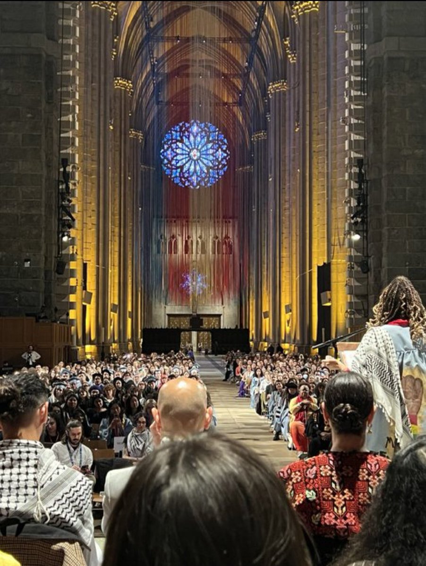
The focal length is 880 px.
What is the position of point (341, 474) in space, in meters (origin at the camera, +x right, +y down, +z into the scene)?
(0.50, 0.74, 3.41)

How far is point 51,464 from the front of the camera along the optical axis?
347 centimetres

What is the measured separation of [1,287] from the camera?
80.0 feet

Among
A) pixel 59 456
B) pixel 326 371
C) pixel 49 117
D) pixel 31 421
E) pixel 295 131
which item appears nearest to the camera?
pixel 31 421

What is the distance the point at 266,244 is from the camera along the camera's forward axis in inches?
2250

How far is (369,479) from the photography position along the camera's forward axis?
3389mm

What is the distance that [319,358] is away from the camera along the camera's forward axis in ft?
91.7

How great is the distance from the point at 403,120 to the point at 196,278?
46599 millimetres

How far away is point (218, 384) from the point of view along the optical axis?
34.3m

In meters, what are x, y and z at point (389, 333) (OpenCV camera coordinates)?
(1.02, 0.29, 5.08)

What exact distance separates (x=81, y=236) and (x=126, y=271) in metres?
18.6

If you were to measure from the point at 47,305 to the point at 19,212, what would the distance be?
2.87 m

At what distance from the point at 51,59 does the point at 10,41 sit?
1.31 m

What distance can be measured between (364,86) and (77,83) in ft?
31.8

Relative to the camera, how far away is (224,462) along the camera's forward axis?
131 centimetres

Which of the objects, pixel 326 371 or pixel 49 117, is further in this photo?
pixel 49 117

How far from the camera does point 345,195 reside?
2806 cm

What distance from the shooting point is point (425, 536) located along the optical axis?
1767 mm

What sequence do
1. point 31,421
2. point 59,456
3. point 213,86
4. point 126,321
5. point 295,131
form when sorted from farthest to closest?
point 213,86 > point 126,321 > point 295,131 > point 59,456 > point 31,421

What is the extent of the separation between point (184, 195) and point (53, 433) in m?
61.4

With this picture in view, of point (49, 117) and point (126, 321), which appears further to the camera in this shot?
point (126, 321)

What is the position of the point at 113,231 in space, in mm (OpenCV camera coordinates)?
(-5576, -2861, 49031)

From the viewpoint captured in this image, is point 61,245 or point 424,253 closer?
point 424,253
